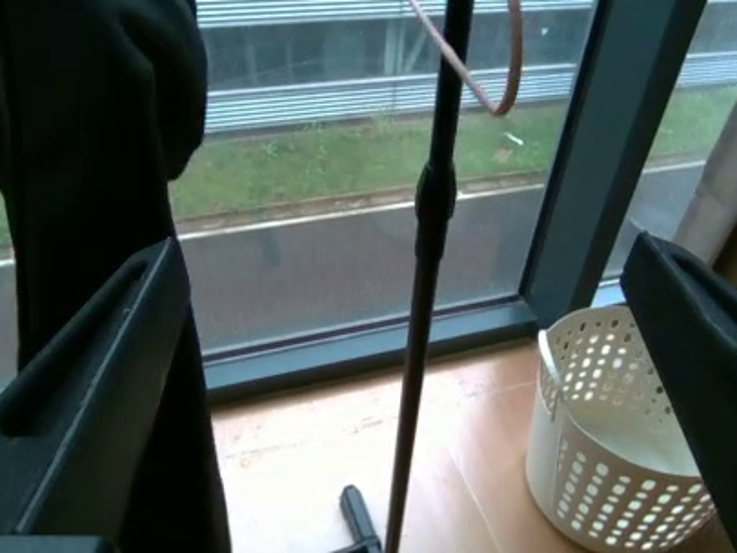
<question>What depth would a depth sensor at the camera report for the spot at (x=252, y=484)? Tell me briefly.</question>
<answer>About 116.0 centimetres from the camera.</answer>
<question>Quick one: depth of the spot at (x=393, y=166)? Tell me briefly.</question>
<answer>It's 116.2 centimetres away.</answer>
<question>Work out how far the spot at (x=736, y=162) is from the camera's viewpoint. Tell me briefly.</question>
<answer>Maybe 105.6 centimetres.</answer>
